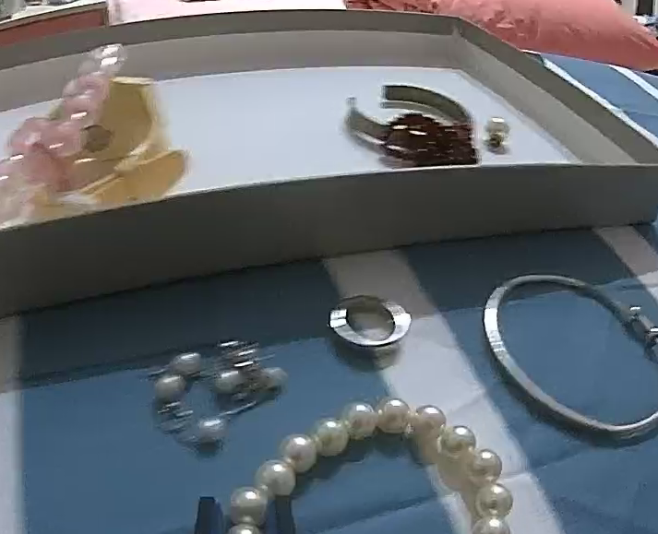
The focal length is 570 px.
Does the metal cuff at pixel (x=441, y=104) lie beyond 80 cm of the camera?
no

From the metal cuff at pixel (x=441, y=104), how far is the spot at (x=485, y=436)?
20.7 cm

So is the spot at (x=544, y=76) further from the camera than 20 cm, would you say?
yes

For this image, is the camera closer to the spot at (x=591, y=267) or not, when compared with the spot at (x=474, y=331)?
no

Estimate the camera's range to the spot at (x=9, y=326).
15.8 cm

